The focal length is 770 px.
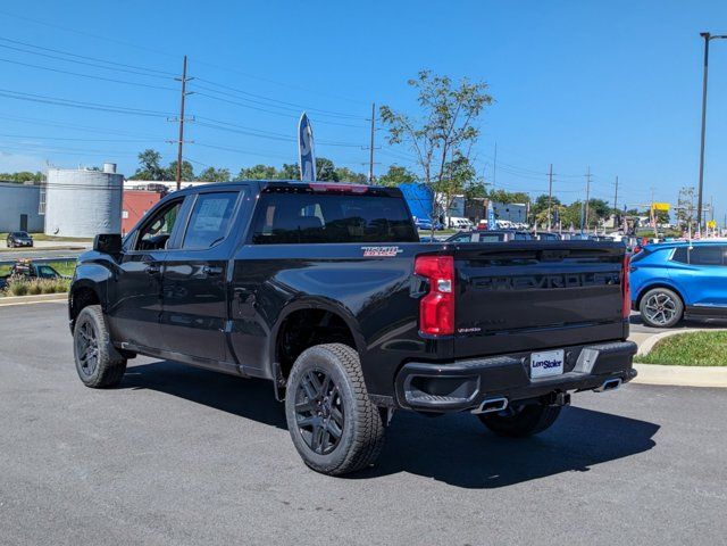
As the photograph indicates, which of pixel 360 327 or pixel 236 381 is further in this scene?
pixel 236 381

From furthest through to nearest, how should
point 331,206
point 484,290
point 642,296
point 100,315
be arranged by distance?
point 642,296 > point 100,315 > point 331,206 > point 484,290

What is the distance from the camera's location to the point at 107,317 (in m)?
7.75

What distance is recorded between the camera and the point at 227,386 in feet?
27.3

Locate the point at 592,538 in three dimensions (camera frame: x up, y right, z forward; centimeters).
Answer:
(-146, 126, 423)

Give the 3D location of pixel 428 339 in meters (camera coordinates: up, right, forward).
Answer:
(-0.39, 0.39, 4.57)

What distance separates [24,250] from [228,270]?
6262 cm

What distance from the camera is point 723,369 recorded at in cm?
887

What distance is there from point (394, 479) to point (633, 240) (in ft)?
115

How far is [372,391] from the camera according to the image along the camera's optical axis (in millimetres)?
4949

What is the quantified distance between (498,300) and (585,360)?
3.03ft

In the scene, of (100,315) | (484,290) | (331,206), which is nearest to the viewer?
(484,290)

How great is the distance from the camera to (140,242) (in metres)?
7.58

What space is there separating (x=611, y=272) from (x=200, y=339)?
3285 millimetres

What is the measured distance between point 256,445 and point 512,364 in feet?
7.59

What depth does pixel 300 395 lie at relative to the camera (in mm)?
5477

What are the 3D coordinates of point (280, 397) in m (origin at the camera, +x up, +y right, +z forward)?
(-0.98, -0.66, 6.06)

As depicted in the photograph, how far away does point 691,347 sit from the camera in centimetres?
1011

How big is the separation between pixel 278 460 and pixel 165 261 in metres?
2.20

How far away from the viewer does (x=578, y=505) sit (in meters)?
4.75

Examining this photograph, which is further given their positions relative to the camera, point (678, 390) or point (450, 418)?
point (678, 390)

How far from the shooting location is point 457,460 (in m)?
5.71

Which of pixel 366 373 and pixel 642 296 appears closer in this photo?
pixel 366 373
